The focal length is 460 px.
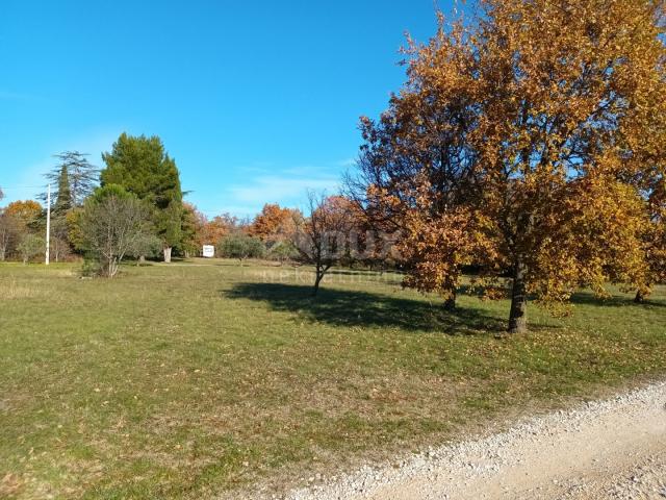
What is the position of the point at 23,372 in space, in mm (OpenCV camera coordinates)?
(-5514, 2178, 8172)

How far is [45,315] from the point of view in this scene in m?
14.7

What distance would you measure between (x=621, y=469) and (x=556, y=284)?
5920mm

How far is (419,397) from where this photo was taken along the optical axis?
7.15 metres

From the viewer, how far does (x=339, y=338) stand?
39.3ft

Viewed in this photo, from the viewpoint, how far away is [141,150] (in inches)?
2109

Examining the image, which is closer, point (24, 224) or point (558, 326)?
point (558, 326)

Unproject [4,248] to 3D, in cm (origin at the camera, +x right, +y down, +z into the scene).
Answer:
(-3551, -17, 4962)

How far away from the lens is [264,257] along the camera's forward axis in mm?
67125

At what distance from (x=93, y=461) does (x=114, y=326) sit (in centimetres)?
894

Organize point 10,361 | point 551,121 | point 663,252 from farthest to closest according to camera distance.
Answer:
point 663,252
point 551,121
point 10,361

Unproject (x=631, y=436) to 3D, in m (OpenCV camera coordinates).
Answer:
(3.53, 2.21, 5.44)

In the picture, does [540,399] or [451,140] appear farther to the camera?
[451,140]

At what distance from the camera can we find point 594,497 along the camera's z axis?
409 cm

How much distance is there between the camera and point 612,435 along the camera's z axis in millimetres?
5469

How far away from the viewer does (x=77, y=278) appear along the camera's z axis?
99.7ft

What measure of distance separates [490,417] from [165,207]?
56.9 m

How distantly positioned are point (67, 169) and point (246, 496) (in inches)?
3077

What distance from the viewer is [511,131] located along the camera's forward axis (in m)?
10.4

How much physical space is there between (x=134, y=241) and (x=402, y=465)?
108ft

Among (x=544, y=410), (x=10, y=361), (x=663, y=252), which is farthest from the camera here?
(x=663, y=252)

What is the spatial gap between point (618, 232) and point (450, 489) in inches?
297

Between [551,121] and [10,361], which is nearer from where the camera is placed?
[10,361]
